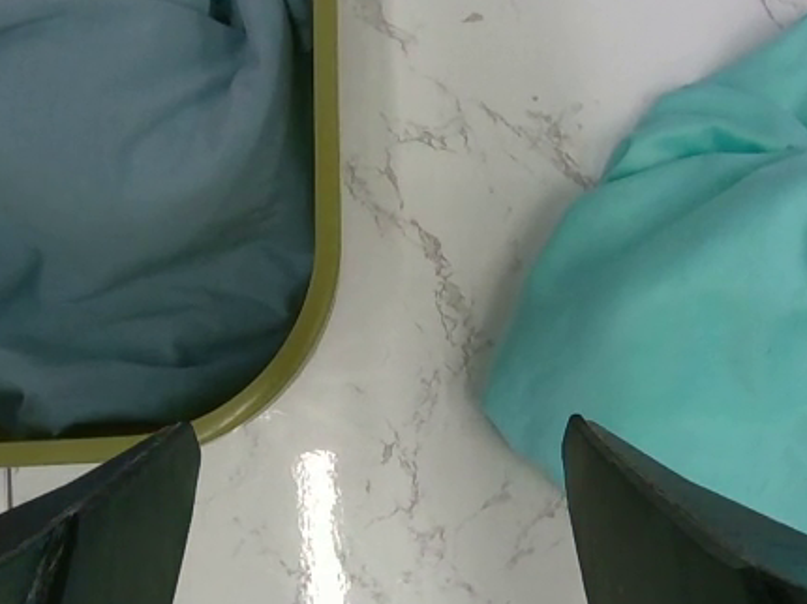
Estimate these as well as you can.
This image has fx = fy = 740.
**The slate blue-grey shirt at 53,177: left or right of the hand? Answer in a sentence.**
Relative to the end effector, the slate blue-grey shirt at 53,177 falls on the left.

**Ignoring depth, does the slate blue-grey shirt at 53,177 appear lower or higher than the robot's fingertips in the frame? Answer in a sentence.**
The slate blue-grey shirt at 53,177 is higher in the frame.

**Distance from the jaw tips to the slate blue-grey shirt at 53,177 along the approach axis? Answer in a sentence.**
Projected onto the approach axis, the distance from the fingertips to the slate blue-grey shirt at 53,177 comes to 16.0 cm.

